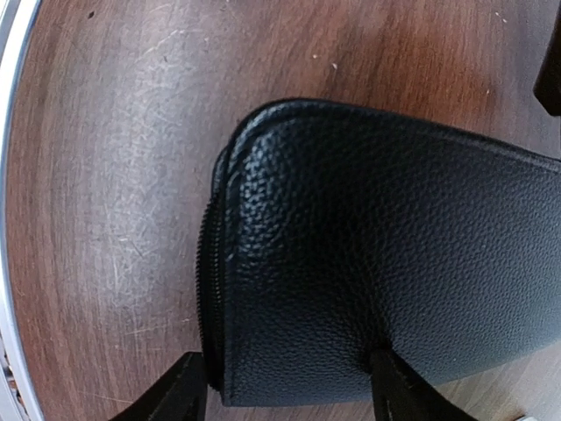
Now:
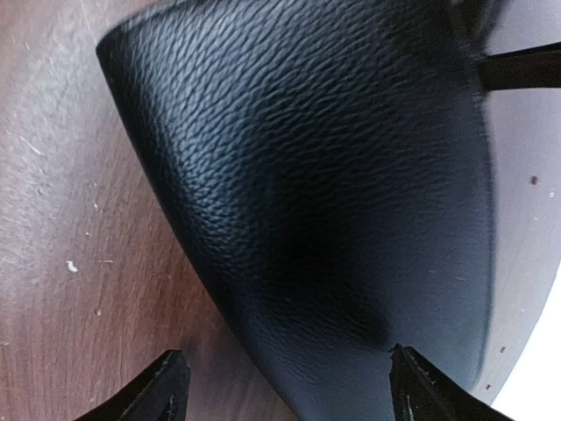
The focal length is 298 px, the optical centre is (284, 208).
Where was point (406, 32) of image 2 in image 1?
out of view
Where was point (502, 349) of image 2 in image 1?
out of view
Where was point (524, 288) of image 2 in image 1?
out of view
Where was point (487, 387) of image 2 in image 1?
out of view
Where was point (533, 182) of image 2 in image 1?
out of view
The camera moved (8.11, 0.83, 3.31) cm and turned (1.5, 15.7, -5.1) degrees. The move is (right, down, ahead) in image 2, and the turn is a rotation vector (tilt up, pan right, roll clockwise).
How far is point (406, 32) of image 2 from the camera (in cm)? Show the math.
Same point in image 1: out of view, so can't triangulate
Depth by eye ≈ 7.4 cm
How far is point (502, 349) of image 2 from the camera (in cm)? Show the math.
Same point in image 1: out of view, so can't triangulate
Depth by eye ≈ 26.2 cm
